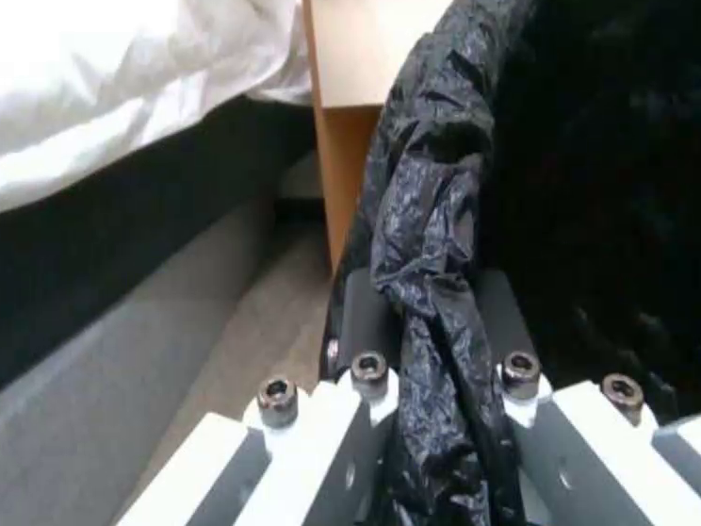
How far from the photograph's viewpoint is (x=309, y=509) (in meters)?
0.069

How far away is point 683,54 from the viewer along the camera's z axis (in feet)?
0.534

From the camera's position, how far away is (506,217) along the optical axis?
18.7 cm

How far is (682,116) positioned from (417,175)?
5.37 inches

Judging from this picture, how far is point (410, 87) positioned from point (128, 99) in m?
0.413

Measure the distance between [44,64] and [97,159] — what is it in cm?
8.1

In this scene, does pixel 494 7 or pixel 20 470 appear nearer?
pixel 494 7

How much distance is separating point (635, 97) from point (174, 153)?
520 mm

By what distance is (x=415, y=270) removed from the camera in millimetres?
104

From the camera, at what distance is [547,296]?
21.1cm

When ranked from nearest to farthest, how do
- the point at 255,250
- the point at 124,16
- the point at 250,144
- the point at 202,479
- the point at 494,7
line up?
the point at 202,479 → the point at 494,7 → the point at 124,16 → the point at 250,144 → the point at 255,250

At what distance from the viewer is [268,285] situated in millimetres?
945

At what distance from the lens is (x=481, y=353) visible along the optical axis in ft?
0.307

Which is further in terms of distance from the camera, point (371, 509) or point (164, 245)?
point (164, 245)

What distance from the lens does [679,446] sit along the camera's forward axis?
2.86 inches

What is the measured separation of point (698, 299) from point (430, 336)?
17.0 centimetres

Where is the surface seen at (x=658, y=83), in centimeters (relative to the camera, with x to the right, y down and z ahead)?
(11.9, -5.2, 16.9)

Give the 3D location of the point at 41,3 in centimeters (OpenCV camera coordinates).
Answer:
(-23.7, -15.0, 36.7)

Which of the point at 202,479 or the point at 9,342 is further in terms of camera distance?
the point at 9,342

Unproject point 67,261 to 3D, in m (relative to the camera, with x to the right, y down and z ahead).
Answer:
(-0.277, -0.001, 0.468)

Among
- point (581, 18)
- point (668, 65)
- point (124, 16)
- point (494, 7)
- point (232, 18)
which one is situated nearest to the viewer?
point (494, 7)

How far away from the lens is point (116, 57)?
1.402 ft

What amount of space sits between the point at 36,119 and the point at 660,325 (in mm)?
445
